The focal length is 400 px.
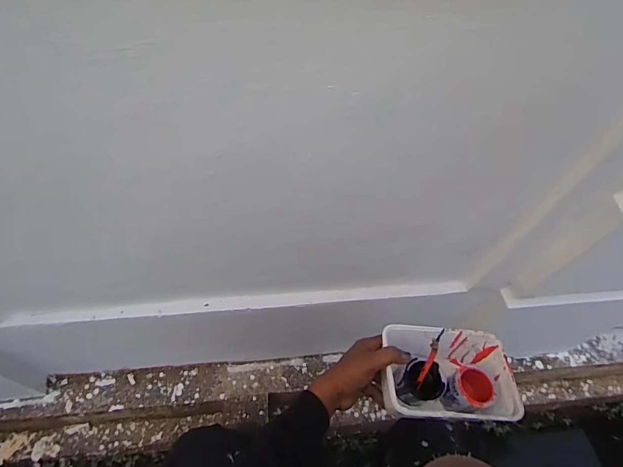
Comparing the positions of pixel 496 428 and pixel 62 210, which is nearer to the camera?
pixel 62 210

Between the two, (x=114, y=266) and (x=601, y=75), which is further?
(x=114, y=266)

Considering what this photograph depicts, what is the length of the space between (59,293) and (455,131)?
69.2 cm

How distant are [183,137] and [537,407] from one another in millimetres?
1310

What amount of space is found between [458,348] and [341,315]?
68.1 centimetres

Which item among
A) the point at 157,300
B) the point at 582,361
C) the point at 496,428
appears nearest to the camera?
the point at 157,300

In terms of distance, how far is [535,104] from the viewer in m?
0.552

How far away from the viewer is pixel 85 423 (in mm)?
1074

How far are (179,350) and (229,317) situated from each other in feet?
0.613

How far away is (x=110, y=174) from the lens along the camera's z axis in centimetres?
54.1

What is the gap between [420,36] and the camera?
56.8 cm

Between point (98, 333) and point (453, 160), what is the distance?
94.1 centimetres

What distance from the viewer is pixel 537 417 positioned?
1.304 meters

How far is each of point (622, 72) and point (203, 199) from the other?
582 mm

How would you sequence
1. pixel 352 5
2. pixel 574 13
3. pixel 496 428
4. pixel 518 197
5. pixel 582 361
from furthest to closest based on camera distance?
pixel 496 428, pixel 582 361, pixel 518 197, pixel 352 5, pixel 574 13

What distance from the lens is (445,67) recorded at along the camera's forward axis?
1.914ft

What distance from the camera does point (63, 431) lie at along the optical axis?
1.062 metres

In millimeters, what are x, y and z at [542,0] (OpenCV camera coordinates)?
(267, -272, 487)

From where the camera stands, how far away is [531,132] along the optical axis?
571 millimetres

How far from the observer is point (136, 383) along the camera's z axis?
40.01 inches

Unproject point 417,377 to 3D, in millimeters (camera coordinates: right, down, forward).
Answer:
(143, 199, 561)

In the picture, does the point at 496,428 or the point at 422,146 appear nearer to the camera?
the point at 422,146

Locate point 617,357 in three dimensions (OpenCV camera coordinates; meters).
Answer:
(0.845, 0.344, 1.178)
